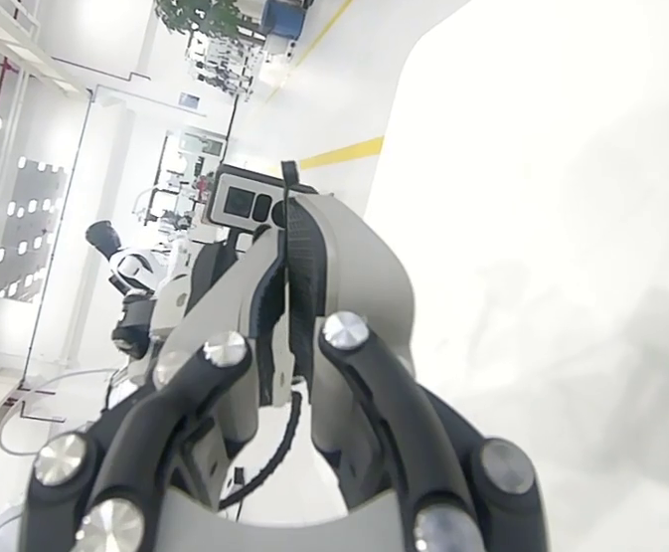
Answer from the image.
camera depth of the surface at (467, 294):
0.39 m
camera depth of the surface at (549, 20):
0.37 m
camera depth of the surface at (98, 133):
6.36 m
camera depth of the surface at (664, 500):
0.24 m
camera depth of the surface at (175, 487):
0.07 m
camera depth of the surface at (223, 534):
0.06 m
